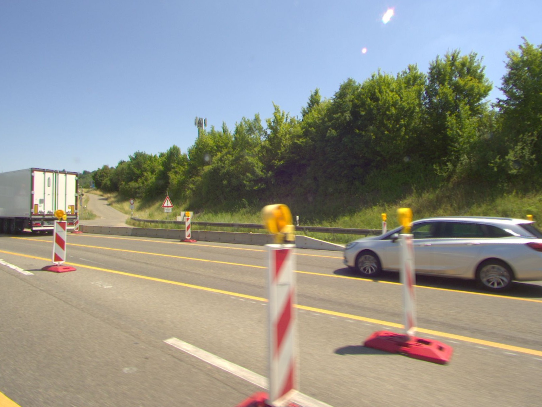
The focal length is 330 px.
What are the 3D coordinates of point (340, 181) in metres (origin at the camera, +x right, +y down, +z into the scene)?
(5.52, -1.63, 26.15)

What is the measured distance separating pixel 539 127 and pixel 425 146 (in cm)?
674

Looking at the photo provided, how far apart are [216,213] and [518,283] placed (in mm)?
28166

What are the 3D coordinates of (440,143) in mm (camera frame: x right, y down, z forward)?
(11570, -3909, 22414)

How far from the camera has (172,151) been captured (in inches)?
2510

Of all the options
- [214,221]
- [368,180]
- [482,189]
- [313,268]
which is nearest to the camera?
[313,268]

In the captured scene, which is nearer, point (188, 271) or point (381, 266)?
point (381, 266)

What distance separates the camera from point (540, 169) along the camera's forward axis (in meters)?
18.4

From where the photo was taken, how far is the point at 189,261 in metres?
10.6

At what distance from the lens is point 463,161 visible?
871 inches

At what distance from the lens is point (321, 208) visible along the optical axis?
24.8 m

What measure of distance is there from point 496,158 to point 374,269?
617 inches

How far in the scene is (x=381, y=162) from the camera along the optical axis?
85.6 ft

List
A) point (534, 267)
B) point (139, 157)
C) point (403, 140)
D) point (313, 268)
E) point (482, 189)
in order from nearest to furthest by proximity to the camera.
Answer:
1. point (534, 267)
2. point (313, 268)
3. point (482, 189)
4. point (403, 140)
5. point (139, 157)

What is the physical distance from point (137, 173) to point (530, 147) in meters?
75.0

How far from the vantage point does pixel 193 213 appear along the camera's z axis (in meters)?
35.7

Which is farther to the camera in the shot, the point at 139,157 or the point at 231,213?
the point at 139,157

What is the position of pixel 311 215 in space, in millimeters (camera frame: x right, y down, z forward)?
(3016, 831, 24691)

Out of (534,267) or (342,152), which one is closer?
(534,267)

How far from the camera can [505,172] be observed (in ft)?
62.6

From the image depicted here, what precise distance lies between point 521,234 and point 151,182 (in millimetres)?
71582

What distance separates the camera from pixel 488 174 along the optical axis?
769 inches

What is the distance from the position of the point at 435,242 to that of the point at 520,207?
43.2 feet
